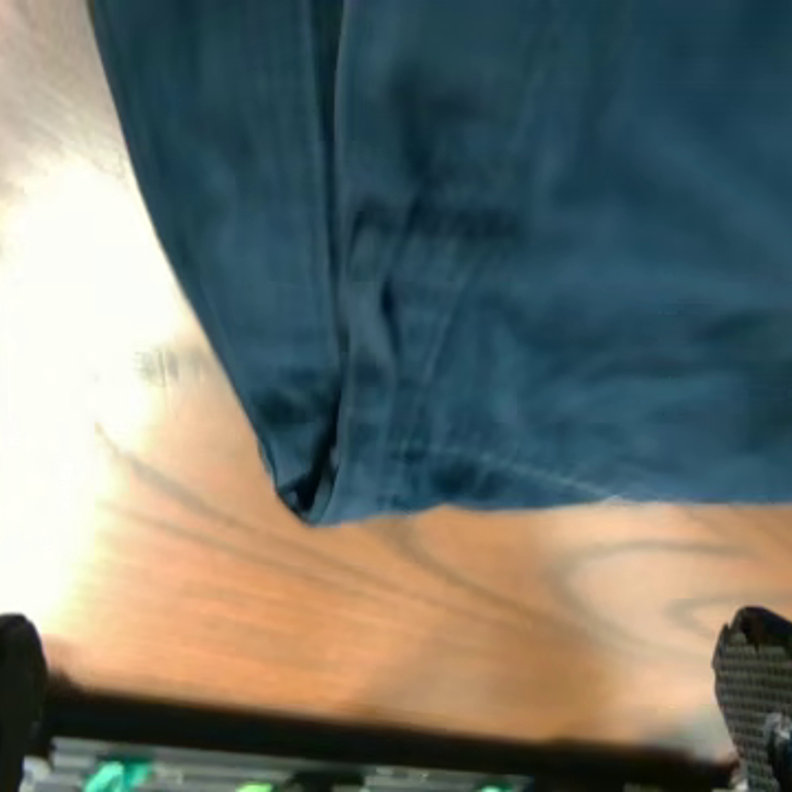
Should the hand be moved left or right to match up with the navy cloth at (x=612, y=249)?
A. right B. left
A. right
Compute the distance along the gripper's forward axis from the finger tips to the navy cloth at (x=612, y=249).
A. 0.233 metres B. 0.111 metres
B. 0.111 metres
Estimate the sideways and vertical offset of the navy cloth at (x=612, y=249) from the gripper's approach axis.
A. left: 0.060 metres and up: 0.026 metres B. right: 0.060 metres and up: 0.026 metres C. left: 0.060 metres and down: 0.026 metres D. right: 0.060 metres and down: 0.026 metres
B. right: 0.060 metres and up: 0.026 metres
